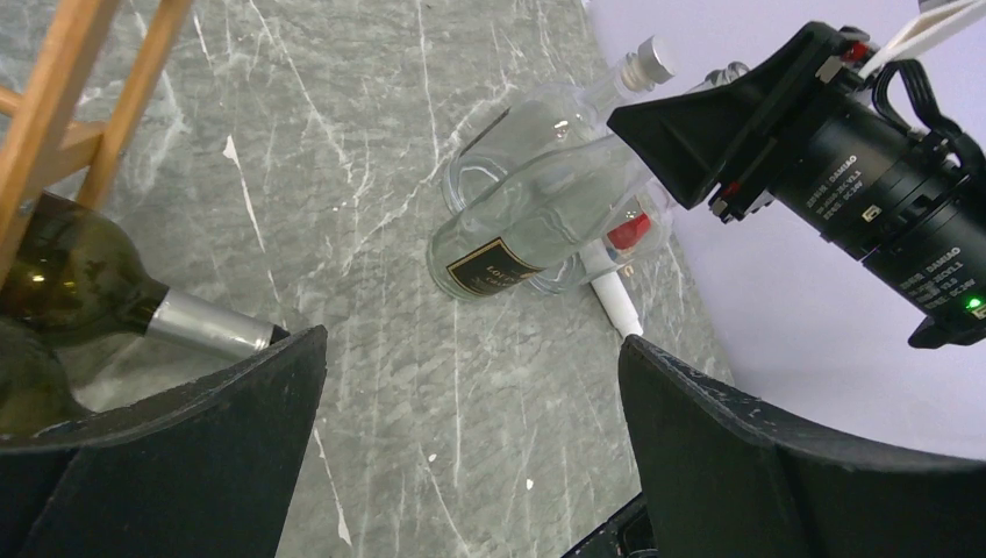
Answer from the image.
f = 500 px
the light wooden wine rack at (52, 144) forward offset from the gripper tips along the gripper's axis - 0.068 metres
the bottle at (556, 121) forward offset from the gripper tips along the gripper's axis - 0.289 metres
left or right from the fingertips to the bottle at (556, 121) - Right
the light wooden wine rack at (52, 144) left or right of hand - Left
